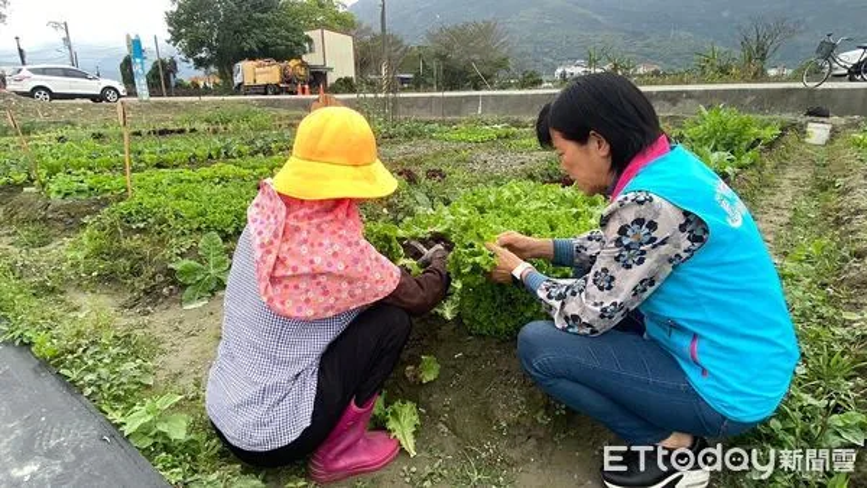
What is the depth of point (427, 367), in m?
2.711
